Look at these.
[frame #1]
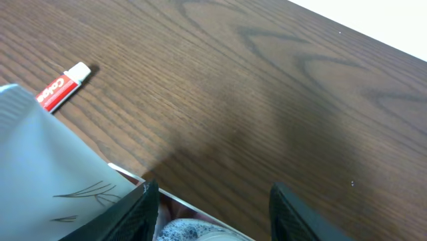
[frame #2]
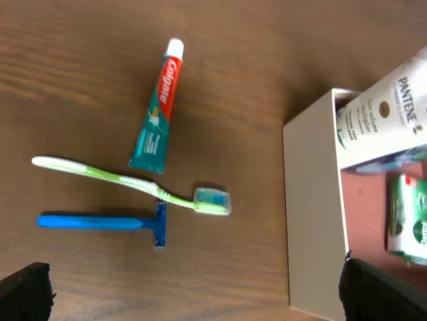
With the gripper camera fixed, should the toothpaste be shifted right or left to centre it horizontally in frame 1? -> Right.
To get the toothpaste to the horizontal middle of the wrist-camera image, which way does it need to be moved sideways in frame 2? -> Right.
